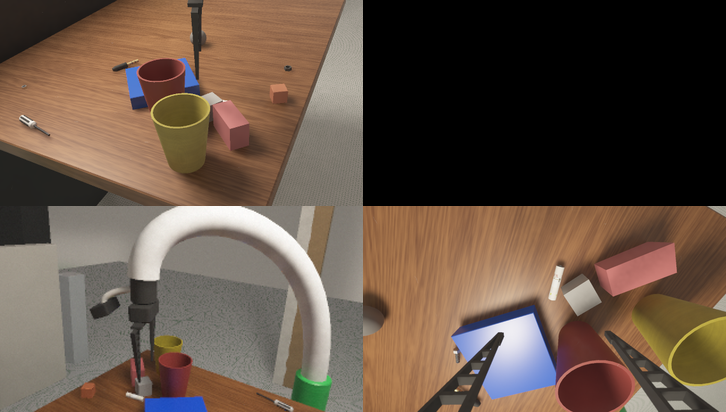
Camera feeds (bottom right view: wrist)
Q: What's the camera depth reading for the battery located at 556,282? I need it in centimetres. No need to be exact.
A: 20cm.
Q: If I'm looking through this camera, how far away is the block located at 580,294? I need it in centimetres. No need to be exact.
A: 18cm.
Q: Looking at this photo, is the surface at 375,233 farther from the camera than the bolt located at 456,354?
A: No.
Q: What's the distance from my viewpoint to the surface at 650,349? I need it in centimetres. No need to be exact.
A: 26cm.
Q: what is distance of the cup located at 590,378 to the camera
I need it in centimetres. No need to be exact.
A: 21cm.
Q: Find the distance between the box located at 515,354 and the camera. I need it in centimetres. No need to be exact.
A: 22cm.
